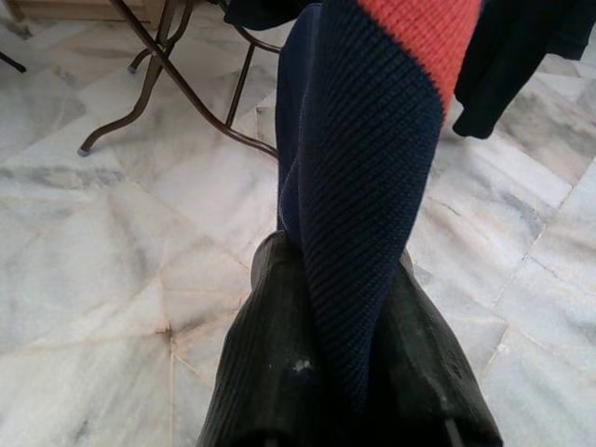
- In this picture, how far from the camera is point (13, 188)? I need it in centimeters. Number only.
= 93.1
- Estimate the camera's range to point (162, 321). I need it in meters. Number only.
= 0.755
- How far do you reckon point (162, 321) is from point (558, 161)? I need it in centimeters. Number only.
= 111.1
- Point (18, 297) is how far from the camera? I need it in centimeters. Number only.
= 77.8
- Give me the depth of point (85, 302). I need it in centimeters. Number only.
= 77.5
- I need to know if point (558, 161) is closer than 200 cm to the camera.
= yes
